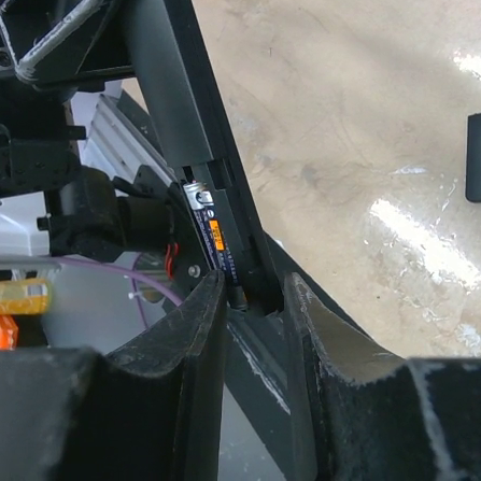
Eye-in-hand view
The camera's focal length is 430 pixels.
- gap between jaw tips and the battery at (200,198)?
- approx. 4 cm
